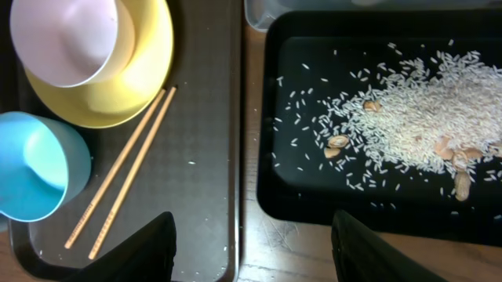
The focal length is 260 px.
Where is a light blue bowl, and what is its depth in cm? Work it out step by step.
Location: (44, 151)
Opposite edges: (45, 118), (45, 217)
Size in pixels = 217 − 118 = 99 px
Actual size ≈ 11.1 cm
Depth = focal length × actual size / size in pixels = 260 × 11.1 / 99 = 29.2 cm
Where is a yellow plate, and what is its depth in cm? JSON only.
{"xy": [96, 105], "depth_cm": 29.6}
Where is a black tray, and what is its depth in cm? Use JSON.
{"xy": [302, 196], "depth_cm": 26.9}
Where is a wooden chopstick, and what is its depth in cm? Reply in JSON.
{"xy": [140, 128], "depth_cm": 29.1}
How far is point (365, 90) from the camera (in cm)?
24.7
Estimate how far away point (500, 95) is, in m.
0.227
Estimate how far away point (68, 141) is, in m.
0.273
